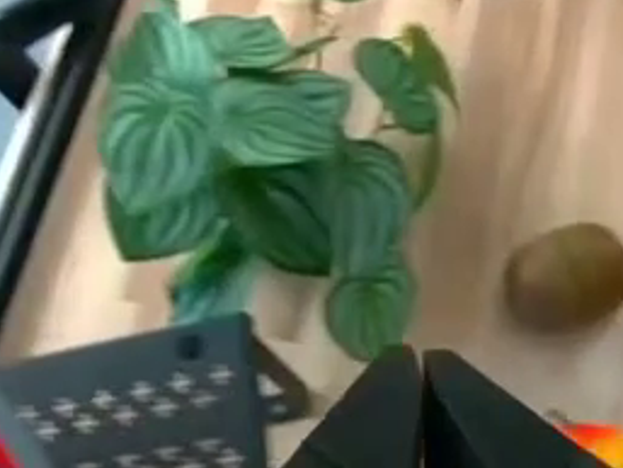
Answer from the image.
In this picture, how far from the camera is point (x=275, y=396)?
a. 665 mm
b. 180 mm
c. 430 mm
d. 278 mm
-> c
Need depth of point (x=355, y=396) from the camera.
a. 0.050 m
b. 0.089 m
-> b
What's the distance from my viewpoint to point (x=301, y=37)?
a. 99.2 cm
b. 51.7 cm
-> b
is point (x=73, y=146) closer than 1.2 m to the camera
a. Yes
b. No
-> a
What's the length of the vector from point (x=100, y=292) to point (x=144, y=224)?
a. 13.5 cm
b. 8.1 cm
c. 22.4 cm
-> a
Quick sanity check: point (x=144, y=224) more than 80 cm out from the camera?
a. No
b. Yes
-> a
